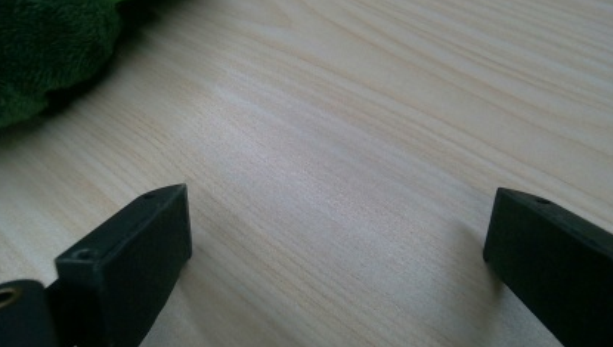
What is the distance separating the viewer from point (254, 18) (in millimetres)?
150

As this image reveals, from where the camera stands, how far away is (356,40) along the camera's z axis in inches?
5.64

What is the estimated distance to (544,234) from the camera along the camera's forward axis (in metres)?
0.067

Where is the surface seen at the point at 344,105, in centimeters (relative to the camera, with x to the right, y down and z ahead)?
(1.5, -2.7, 12.6)

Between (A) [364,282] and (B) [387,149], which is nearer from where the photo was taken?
(A) [364,282]

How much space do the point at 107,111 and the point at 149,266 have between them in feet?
0.284

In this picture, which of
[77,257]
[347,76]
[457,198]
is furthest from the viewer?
[347,76]

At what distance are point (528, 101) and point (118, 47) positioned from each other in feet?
0.572

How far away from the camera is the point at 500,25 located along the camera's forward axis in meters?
0.147

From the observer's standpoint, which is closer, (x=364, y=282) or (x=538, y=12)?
(x=364, y=282)

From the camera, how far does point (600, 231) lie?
0.205 ft

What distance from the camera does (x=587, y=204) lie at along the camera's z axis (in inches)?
4.18

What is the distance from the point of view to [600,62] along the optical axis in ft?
0.445

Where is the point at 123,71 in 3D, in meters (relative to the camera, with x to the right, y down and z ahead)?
(-0.078, -0.043, 0.135)

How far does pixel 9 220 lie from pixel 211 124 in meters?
0.073

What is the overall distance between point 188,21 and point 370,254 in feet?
0.434

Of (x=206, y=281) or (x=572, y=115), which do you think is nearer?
(x=206, y=281)

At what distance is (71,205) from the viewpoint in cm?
10.7

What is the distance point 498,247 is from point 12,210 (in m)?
0.149

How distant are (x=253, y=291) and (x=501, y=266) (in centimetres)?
6.9

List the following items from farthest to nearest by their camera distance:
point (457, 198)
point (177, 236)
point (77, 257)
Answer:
point (457, 198) → point (177, 236) → point (77, 257)

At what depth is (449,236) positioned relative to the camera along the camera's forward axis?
0.101 metres

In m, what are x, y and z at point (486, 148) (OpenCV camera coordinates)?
(0.065, -0.009, 0.116)
